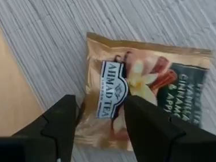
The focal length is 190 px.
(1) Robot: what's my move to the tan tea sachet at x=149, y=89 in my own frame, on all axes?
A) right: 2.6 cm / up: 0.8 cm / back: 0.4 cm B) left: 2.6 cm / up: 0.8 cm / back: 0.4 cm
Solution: A
